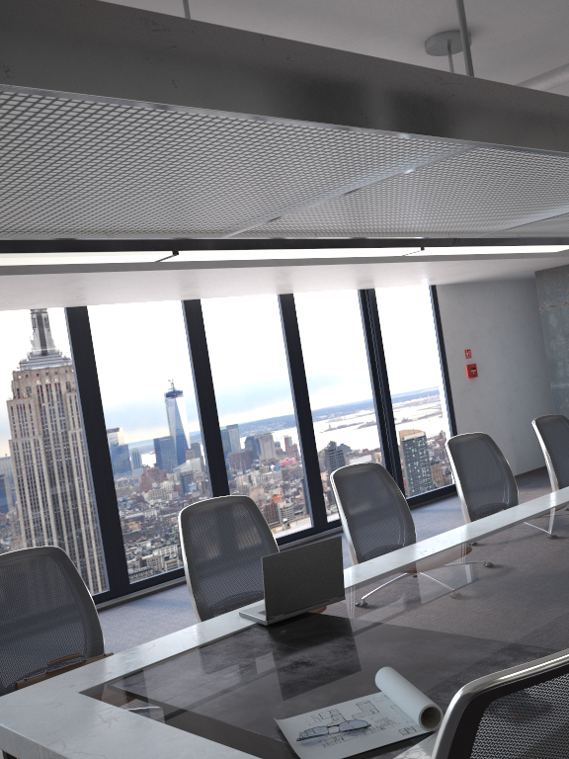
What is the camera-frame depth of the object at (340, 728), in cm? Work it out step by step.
Edge pixels: (296, 739), (369, 723)
Physical span across the line of sight: about 19.5 cm
Apparent span = sqrt((369 - 296)^2 + (739 - 723)^2) = 75 px
Focal length: about 880 px
Distance = focal length * physical span / apparent span = 880 * 19.5 / 75 = 228.8 cm
